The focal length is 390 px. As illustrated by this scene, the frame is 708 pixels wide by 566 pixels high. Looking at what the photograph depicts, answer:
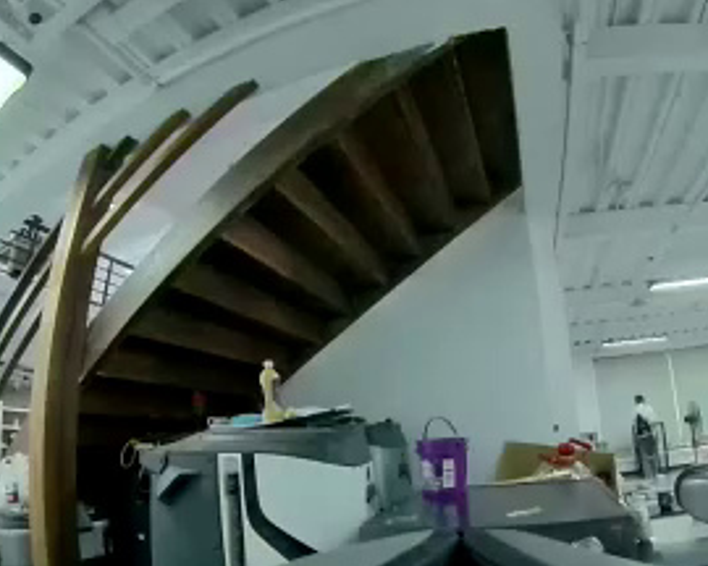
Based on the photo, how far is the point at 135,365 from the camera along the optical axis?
1778 millimetres

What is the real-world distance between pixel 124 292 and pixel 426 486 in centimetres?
136.5

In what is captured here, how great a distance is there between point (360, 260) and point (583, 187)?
1.70m

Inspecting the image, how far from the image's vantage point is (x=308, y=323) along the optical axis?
240.6 centimetres

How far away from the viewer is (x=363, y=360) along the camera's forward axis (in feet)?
7.86

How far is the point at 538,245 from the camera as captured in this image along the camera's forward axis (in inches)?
94.99

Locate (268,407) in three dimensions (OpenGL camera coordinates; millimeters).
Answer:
(-296, -410, -1308)

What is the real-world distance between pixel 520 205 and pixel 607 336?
2113mm

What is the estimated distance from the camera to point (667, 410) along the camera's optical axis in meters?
3.23

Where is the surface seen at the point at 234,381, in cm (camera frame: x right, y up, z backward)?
(-72.0, -56.7, -233.4)

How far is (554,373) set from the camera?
2124mm

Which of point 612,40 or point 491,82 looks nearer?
point 612,40

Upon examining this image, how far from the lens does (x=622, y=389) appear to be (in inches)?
138.19

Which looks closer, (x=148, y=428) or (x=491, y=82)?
(x=491, y=82)

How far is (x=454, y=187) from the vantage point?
7.388 ft

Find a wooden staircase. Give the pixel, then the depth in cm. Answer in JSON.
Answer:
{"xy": [106, 362], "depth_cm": 159.1}

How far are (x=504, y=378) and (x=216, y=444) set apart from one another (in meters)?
1.58

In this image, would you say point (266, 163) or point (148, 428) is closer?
point (266, 163)
